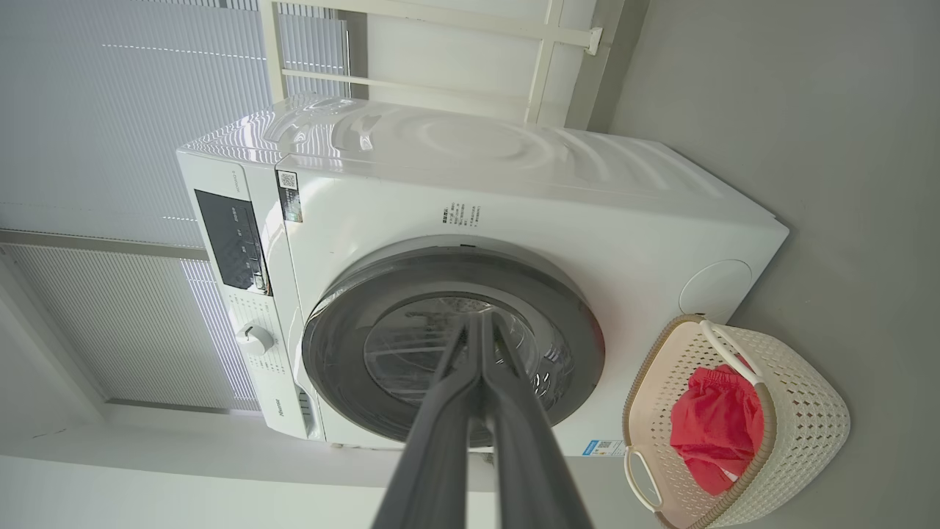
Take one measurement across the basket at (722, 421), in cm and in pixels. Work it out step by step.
Actual span ≈ 31.2 cm
Endpoints: (647, 506), (789, 348)
Span in pixels = √((789 − 647)² + (506 − 348)²) = 212 px
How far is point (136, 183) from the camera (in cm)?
152.8
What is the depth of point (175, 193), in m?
1.56
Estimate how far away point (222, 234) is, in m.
0.50
